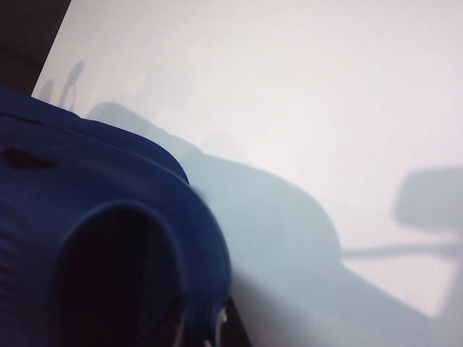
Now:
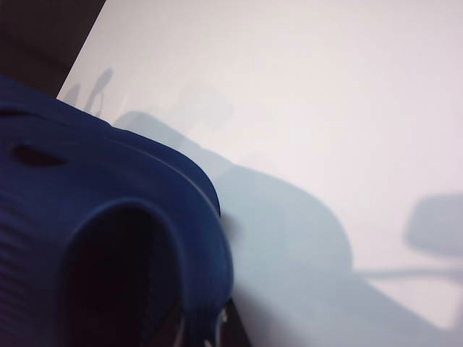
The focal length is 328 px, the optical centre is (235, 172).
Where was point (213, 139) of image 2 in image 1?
[177, 122]
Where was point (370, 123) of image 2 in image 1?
[316, 95]
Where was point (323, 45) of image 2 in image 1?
[275, 22]
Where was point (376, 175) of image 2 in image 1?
[321, 144]
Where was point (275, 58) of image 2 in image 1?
[232, 39]
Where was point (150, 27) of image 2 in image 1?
[118, 17]
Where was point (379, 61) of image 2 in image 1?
[324, 34]
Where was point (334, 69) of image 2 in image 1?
[285, 45]
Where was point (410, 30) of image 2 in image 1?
[352, 2]
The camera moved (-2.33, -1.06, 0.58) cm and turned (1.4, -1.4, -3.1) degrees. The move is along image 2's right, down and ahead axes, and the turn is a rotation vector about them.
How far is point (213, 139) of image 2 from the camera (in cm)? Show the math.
Match in image 1: (177, 122)
Lens distortion: small
Corrected for the turn = (177, 122) rotated by (-1.4, 1.4, 3.1) degrees = (188, 128)
Shift in x = 188 - 213 = -25 px
Pixels from centre = 188 - 235 = -47 px
Depth = (focal length * move right - pixels from centre * move ahead) / shift = (328 * (-2.33) - (-47) * 0.58) / (-25) = (-764.24 - (-27.26)) / (-25) = -736.98 / (-25) = 29.5 cm
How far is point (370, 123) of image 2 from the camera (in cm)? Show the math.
Match in image 1: (316, 95)
Lens distortion: small
Corrected for the turn = (316, 95) rotated by (-1.4, 1.4, 3.1) degrees = (328, 108)
Shift in x = 328 - 370 = -42 px
Pixels from centre = 328 - 235 = 93 px
Depth = (focal length * move right - pixels from centre * move ahead) / shift = (328 * (-2.33) - 93 * 0.58) / (-42) = (-764.24 - 53.94) / (-42) = -818.18 / (-42) = 19.5 cm
